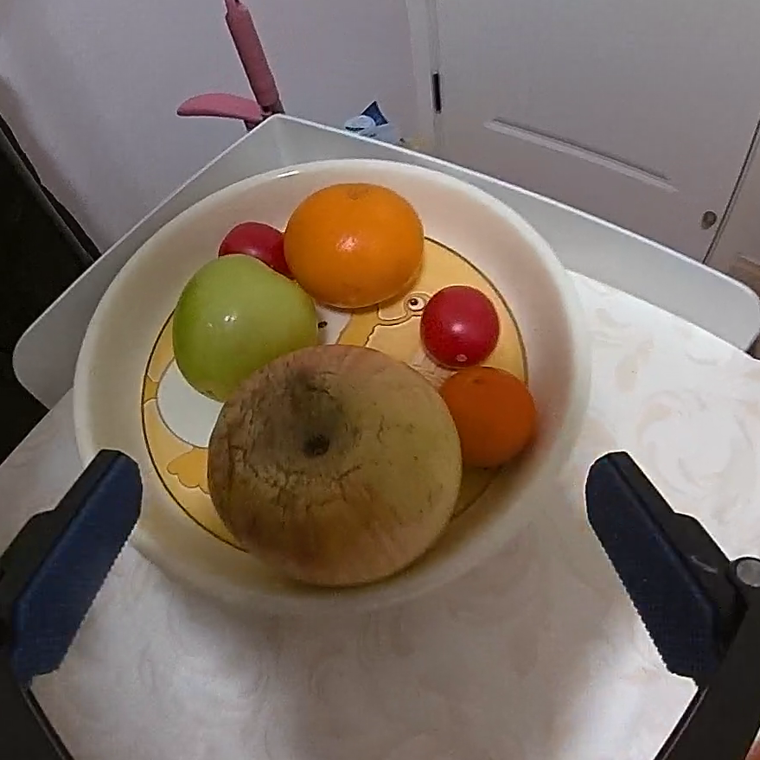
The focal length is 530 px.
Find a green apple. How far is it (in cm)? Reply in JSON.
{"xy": [238, 336], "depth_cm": 17.5}
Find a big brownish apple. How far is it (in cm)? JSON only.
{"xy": [337, 466], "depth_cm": 12.5}
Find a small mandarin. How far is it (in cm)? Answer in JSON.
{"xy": [488, 414], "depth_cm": 16.1}
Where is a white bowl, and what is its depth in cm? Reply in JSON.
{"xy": [558, 306], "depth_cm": 18.8}
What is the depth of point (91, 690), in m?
0.142
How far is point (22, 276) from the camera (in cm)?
44.1
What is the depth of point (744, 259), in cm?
99.2
